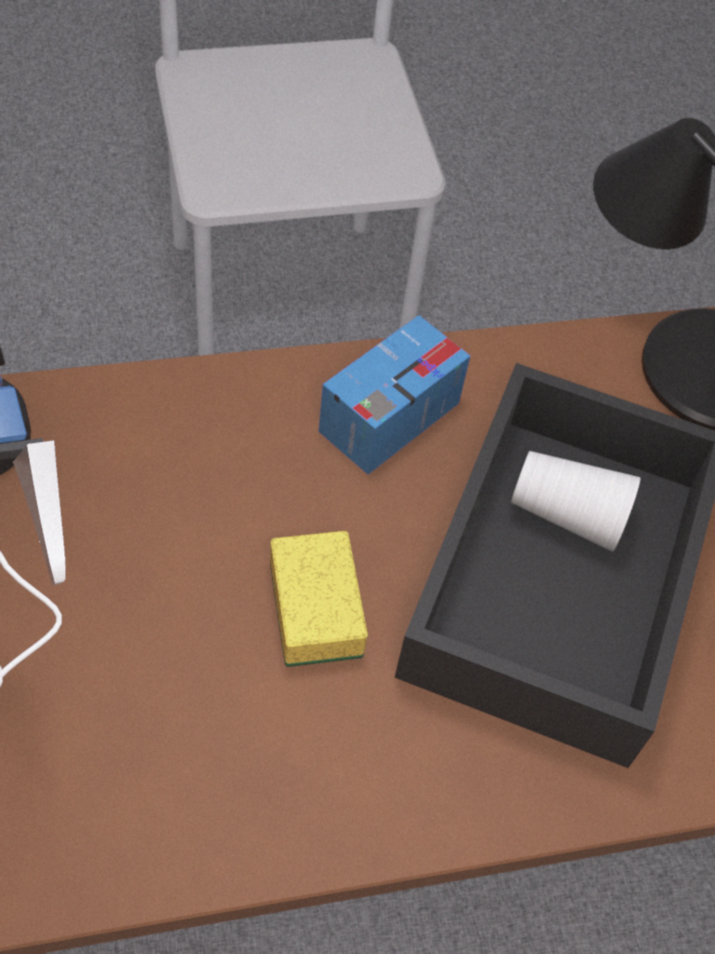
Where along the depth axis is the box at (392,393), counting from the camera, in cm? 107.8 cm or so.
how far away is the sponge at (317,599) from the camera in this shot
Measure in cm. 99.3 cm or so.
How far from the camera would you say the point at (694,380) is, in cm? It's 118.7 cm away.
Find the distance between the point at (211,129) and the camera. Measure in cm. Its depth is about 205.0 cm.
At what distance from the camera does the cup at (577,497) appear, in cm? Roughly 104.4 cm.
How far does the point at (706,451) lie from the point of view of this shot, in cm? It's roughly 108.7 cm from the lens.
